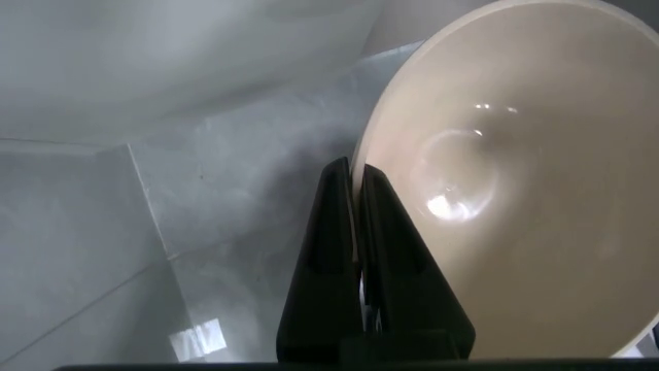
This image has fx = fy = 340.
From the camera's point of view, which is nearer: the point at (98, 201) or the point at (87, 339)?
the point at (87, 339)

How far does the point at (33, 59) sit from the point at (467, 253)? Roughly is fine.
291 millimeters

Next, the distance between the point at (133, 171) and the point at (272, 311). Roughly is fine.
406 millimeters

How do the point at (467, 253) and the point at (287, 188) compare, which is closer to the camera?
the point at (467, 253)

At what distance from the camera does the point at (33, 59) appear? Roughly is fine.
212 millimeters

